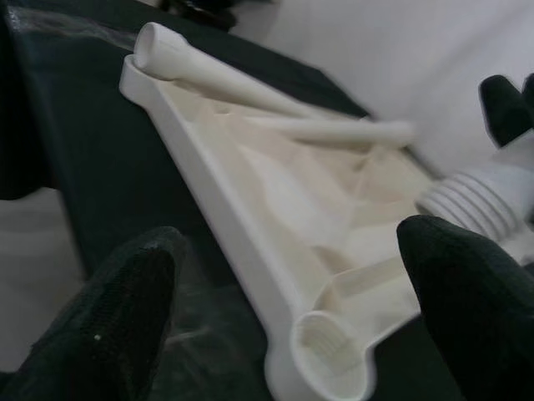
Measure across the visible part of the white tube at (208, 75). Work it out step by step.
Actual size ≈ 21.8 cm
Edge pixels: (136, 41), (292, 116)
Apparent size = √((292 − 136)² + (116 − 41)²) = 173 px
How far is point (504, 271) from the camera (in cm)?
6.5
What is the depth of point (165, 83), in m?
0.34
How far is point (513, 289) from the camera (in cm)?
6.2
